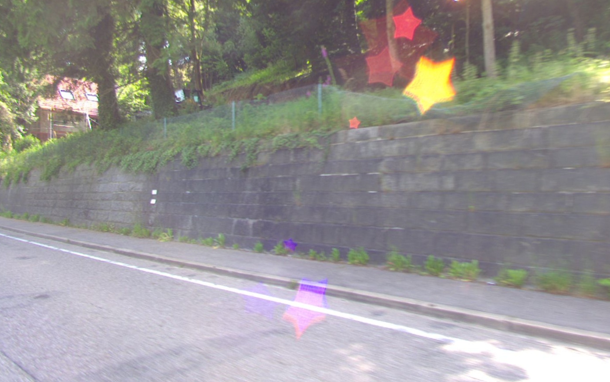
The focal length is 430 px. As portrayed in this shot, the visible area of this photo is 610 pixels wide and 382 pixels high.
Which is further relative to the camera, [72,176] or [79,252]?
[72,176]

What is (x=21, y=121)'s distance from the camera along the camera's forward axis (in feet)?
134

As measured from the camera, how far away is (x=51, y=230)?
1764 cm

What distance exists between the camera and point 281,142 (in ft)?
30.6

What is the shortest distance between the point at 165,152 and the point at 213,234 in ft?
11.8

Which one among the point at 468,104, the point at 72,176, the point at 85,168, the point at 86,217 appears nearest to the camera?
the point at 468,104

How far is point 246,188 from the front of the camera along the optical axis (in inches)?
392

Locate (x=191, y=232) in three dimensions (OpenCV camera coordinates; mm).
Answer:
(-2831, 1010, 11035)

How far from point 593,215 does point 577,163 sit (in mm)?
681

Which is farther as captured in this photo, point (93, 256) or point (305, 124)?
point (93, 256)

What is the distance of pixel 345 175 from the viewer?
26.4 feet

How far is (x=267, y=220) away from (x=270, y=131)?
6.52 feet

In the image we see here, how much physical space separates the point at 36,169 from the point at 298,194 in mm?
17989

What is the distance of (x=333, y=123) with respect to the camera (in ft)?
28.7

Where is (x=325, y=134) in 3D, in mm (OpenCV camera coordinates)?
(418, -1101, 8700)

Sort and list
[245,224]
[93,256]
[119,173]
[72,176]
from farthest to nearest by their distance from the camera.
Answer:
[72,176], [119,173], [93,256], [245,224]

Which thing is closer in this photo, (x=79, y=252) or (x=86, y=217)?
(x=79, y=252)

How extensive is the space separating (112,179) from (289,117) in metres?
8.12

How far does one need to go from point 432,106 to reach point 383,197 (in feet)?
5.71

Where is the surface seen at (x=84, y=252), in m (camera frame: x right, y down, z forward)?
(-5.77, 1.57, 11.64)

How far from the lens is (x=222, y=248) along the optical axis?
9.98m

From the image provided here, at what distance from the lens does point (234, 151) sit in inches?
407

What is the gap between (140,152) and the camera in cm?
1411
